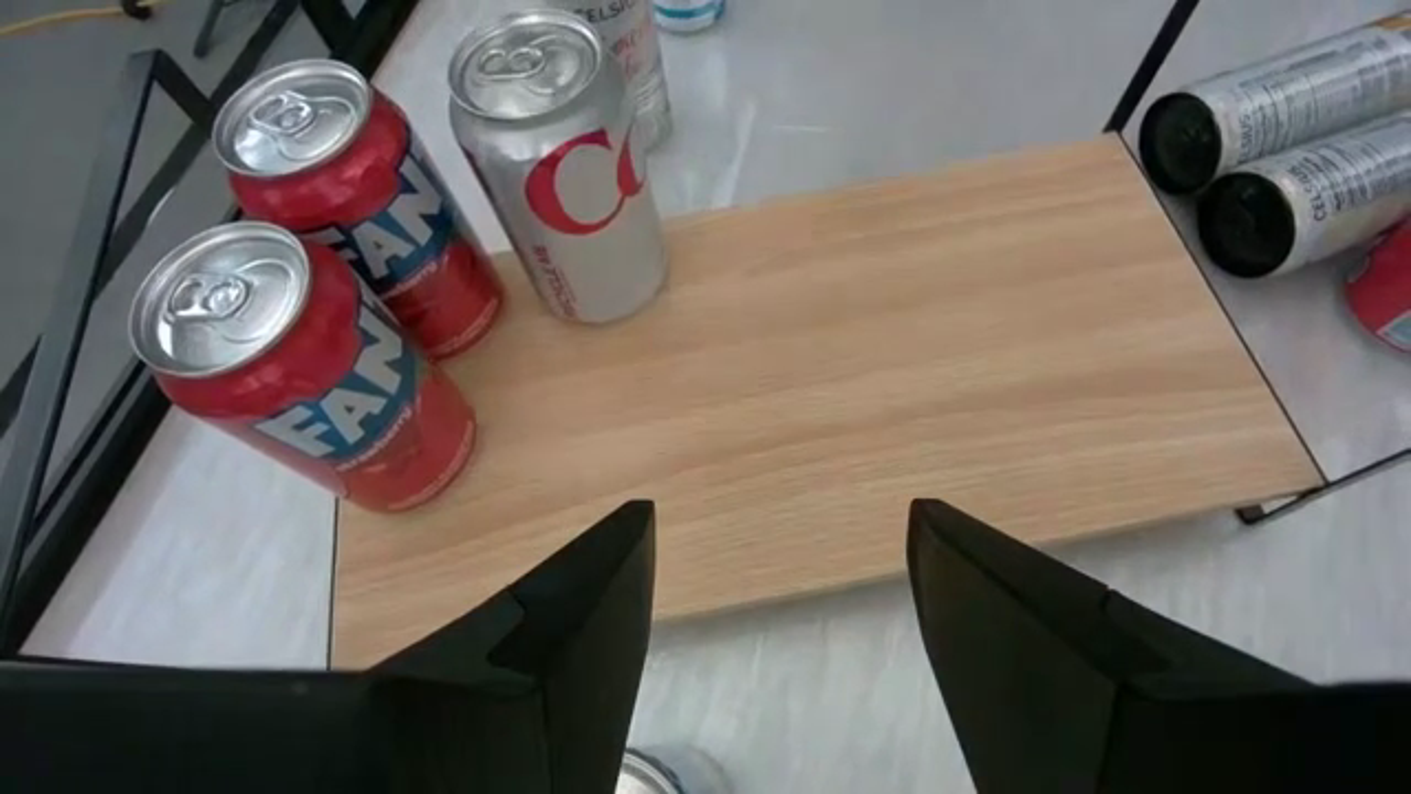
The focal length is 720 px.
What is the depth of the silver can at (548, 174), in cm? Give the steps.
Physical size ~ 5.7 cm
Endpoints: (495, 203), (633, 128)
Size in the image = sqrt((633 - 495)**2 + (203 - 128)**2) = 157 px
Distance from the camera = focal length * physical size / size in the image = 720 * 5.7 / 157 = 26.1 cm
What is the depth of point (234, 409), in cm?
20.8
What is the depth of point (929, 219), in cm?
34.4
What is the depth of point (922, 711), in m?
0.30
